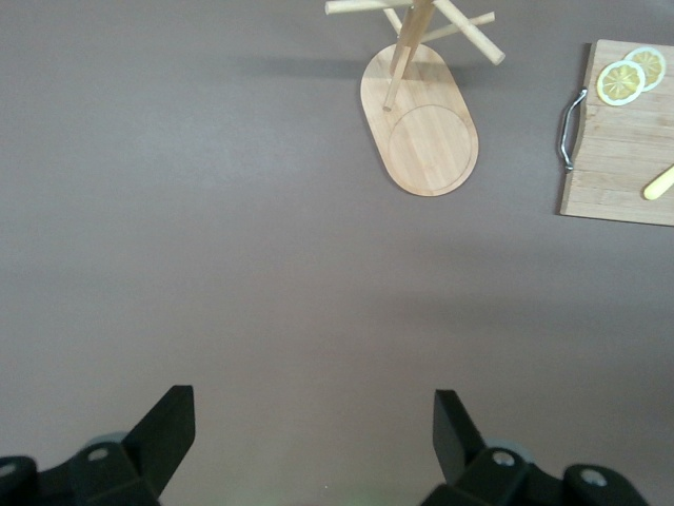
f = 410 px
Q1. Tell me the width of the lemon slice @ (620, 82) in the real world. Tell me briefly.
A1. My estimate is 6.2 centimetres.

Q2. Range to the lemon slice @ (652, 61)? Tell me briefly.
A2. Somewhere near 55.0 centimetres.

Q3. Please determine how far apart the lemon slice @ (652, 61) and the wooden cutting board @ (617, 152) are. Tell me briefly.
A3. 12.2 centimetres

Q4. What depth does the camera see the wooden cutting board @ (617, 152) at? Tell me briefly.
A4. The depth is 57.5 centimetres.

